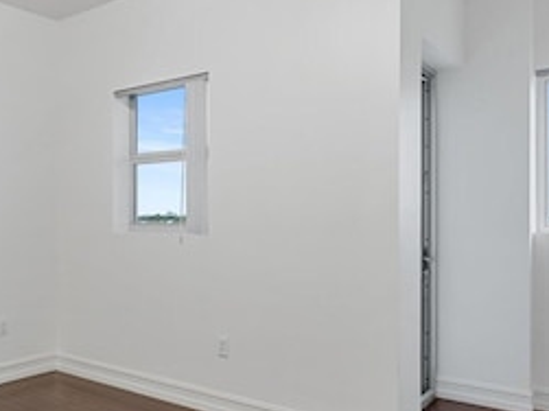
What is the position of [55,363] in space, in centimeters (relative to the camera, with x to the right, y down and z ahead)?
(-178, 129, 438)

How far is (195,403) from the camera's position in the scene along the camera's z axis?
3.67 m

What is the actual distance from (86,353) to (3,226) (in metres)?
1.17

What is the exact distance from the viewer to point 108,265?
4.17 meters

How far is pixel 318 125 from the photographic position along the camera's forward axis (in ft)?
10.8

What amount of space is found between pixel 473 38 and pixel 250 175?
1.77 meters

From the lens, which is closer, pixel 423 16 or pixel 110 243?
pixel 423 16

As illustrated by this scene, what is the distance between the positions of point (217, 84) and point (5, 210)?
1.87 m

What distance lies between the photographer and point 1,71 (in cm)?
402

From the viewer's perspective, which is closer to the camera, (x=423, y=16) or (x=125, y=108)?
(x=423, y=16)

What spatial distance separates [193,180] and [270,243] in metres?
0.80

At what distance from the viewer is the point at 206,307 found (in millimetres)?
3691

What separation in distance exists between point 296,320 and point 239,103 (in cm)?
134

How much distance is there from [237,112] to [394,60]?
98 cm

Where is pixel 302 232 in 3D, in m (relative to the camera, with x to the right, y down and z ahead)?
(0.12, 0.16, 3.34)

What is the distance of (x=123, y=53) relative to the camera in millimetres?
4128

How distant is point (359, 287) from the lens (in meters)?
3.16

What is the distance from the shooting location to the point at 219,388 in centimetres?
360

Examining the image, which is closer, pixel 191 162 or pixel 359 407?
pixel 359 407

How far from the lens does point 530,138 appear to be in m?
3.94

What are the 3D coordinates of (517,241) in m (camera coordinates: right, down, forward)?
(1.44, 0.23, 3.95)
